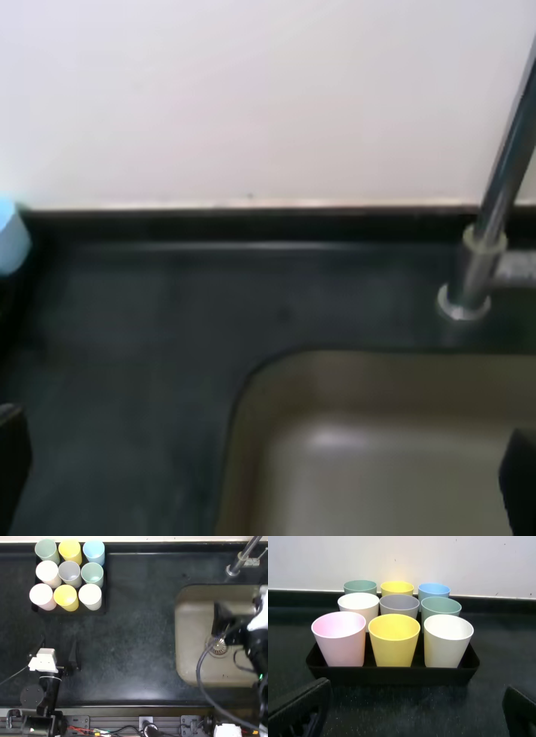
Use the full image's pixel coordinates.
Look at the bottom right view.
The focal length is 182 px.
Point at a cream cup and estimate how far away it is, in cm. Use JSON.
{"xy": [448, 643], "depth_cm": 25.0}
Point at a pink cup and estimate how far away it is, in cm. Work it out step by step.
Position in the image: (339, 642)
Endpoints: (315, 639), (364, 639)
Span in pixels = 364 - 315 = 49 px
Physical span ~ 6.7 cm
Distance from the camera = focal length * physical span / span in pixels = 182 * 6.7 / 49 = 24.9 cm
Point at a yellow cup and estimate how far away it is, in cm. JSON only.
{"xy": [394, 642], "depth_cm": 23.9}
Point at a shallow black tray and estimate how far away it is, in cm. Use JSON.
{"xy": [392, 674], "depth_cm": 26.8}
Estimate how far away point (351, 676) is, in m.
0.267
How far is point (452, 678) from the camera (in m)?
0.279
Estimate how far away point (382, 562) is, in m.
0.451
